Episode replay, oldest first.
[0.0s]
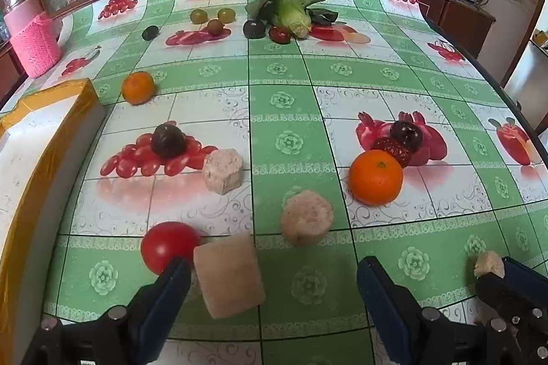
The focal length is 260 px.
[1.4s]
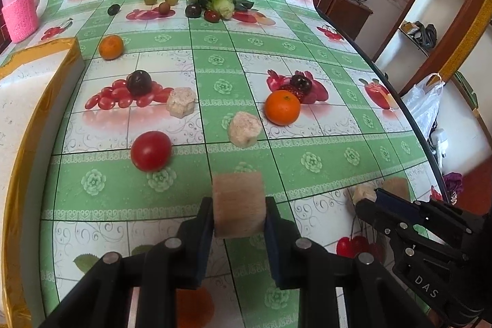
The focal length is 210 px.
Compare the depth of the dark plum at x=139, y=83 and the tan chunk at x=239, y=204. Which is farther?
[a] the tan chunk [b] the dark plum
[b]
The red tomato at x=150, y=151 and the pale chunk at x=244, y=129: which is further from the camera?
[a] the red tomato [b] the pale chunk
[b]
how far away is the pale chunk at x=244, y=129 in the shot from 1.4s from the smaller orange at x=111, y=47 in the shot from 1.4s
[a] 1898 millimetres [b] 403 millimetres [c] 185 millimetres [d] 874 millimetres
[c]
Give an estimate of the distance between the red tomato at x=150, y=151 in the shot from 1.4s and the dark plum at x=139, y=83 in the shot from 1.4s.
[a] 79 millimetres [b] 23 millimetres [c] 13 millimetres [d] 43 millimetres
[a]
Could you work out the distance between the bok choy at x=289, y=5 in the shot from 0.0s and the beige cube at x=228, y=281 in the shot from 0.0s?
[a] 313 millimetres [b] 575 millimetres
[a]
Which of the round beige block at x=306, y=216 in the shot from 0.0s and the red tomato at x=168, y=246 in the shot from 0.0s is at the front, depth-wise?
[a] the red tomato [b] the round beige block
[a]
